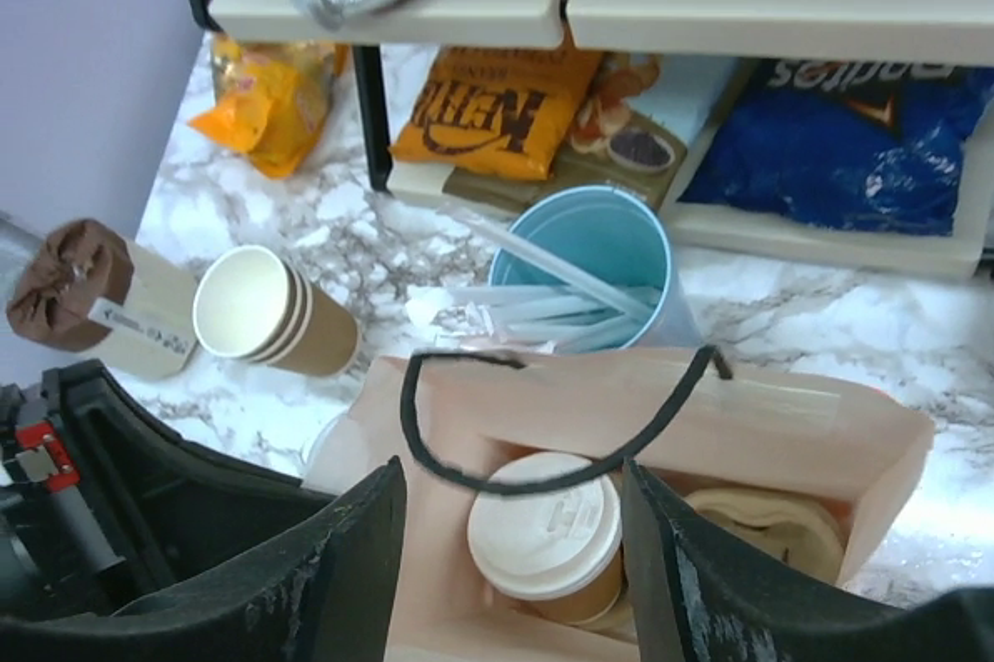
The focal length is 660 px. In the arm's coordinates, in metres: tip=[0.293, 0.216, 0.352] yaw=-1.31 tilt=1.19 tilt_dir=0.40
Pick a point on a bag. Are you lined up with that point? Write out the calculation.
Bag: pixel (539, 406)
Spot straight below the gripper: (690, 557)
Error right in the image ≈ -0.039 m
Error up in the image ≈ 0.059 m
Image right, in the arm's axes = (cos(yaw), sin(yaw)) = (cos(-1.31), sin(-1.31)) = (0.258, -0.966)
Image up, in the arm's axes = (-sin(yaw), cos(yaw)) = (0.966, 0.258)
Move = error right × image right + error up × image up = -0.039 × (0.258, -0.966) + 0.059 × (0.966, 0.258) = (0.047, 0.053) m
New position = tip + move = (0.293, 0.216) + (0.047, 0.053) = (0.340, 0.269) m
Distance to move = √(0.047² + 0.053²) = 0.071 m
Lined up (within 0.02 m)? 0.071 ≥ 0.02, so no
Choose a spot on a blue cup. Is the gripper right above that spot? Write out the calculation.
Blue cup: pixel (597, 227)
Spot straight below the gripper: (690, 557)
Error right in the image ≈ -0.025 m
Error up in the image ≈ 0.191 m
Image right, in the arm's axes = (cos(yaw), sin(yaw)) = (cos(-1.31), sin(-1.31)) = (0.258, -0.966)
Image up, in the arm's axes = (-sin(yaw), cos(yaw)) = (0.966, 0.258)
Move = error right × image right + error up × image up = -0.025 × (0.258, -0.966) + 0.191 × (0.966, 0.258) = (0.178, 0.073) m
New position = tip + move = (0.293, 0.216) + (0.178, 0.073) = (0.471, 0.289) m
Distance to move = √(0.178² + 0.073²) = 0.192 m
Lined up (within 0.02 m)? 0.192 ≥ 0.02, so no
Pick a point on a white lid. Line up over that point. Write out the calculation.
White lid: pixel (539, 547)
Spot straight below the gripper: (690, 557)
Error right in the image ≈ -0.064 m
Error up in the image ≈ 0.001 m
Image right, in the arm's axes = (cos(yaw), sin(yaw)) = (cos(-1.31), sin(-1.31)) = (0.258, -0.966)
Image up, in the arm's axes = (-sin(yaw), cos(yaw)) = (0.966, 0.258)
Move = error right × image right + error up × image up = -0.064 × (0.258, -0.966) + 0.001 × (0.966, 0.258) = (-0.016, 0.062) m
New position = tip + move = (0.293, 0.216) + (-0.016, 0.062) = (0.277, 0.278) m
Distance to move = √((-0.016)² + 0.062²) = 0.064 m
Lined up before the move (within 0.02 m)? 0.064 ≥ 0.02, so no
